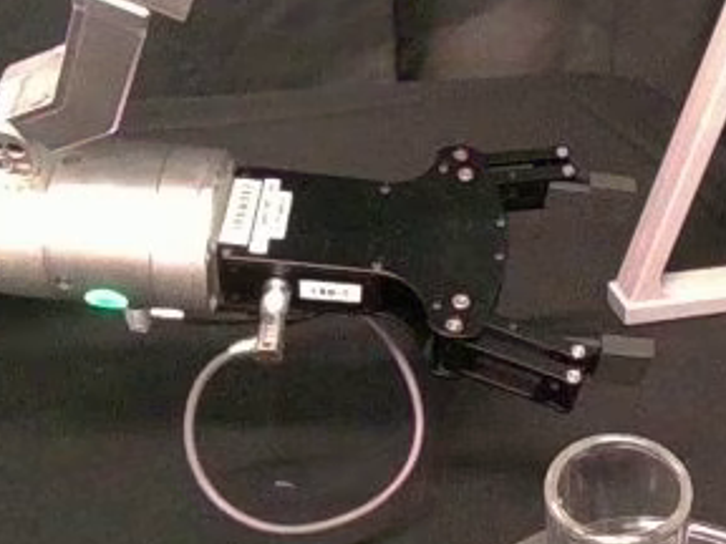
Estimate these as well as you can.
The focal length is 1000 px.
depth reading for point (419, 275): 33.5 cm
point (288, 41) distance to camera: 75.3 cm
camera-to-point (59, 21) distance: 72.7 cm
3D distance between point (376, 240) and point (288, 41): 44.3 cm
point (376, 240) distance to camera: 34.4 cm
